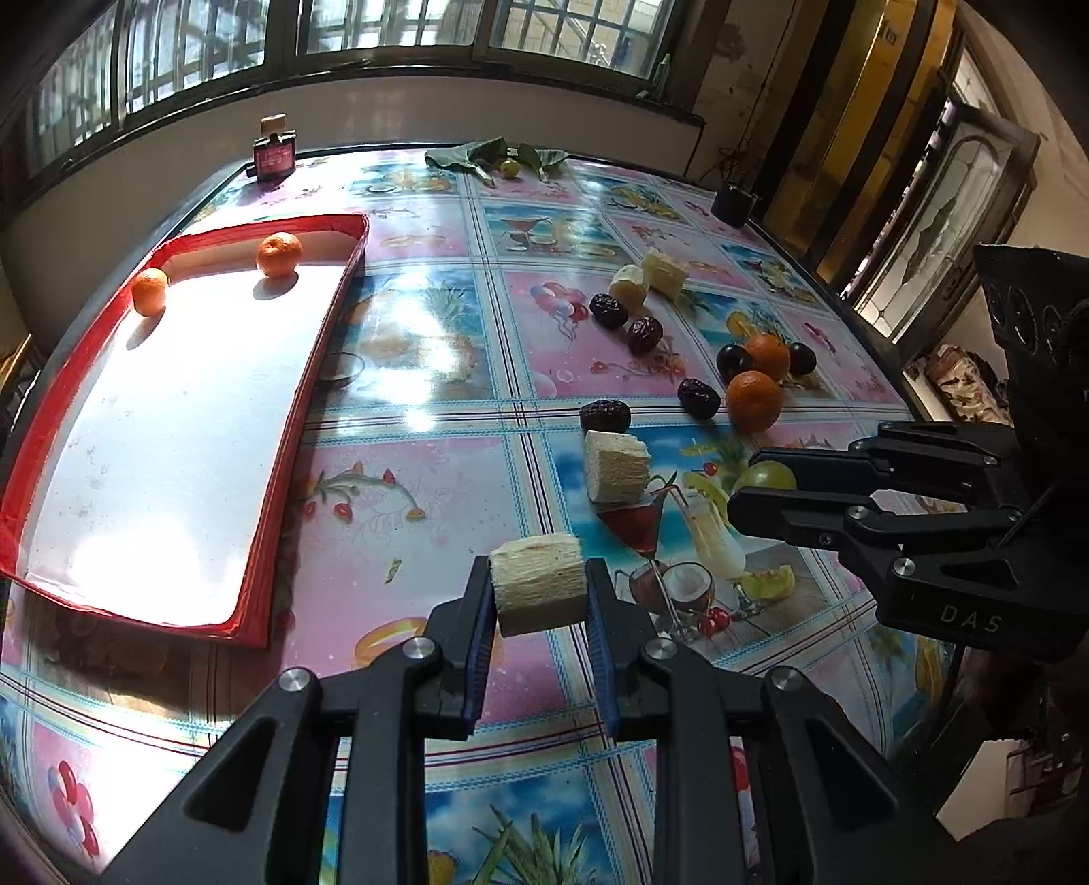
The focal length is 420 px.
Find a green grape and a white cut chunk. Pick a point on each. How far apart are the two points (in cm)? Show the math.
Green grape: pixel (769, 474), depth ≈ 14.4 cm
White cut chunk: pixel (538, 578), depth ≈ 10.7 cm
Difference across the image ≈ 9.2 cm
Depth difference = 14.4 − 10.7 = 3.7 cm
Total distance = √(difference across the image² + depth difference²) = √(9.2² + 3.7²) = 9.9 cm
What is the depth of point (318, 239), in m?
0.260
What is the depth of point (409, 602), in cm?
14.8
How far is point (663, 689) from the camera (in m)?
0.072
